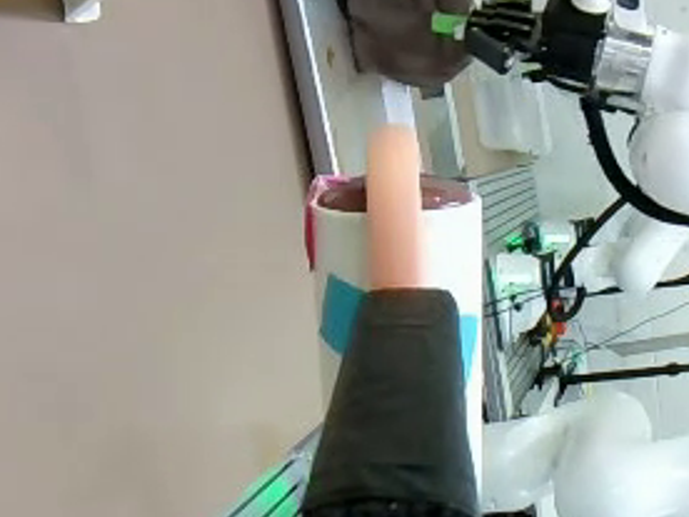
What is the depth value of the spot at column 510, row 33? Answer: 34.7 inches.
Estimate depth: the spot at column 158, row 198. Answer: 23.1 inches.
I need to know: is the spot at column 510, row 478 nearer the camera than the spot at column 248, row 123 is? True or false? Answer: False.
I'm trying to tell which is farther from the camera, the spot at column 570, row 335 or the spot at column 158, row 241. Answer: The spot at column 570, row 335.
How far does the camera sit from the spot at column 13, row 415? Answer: 17.0 inches.
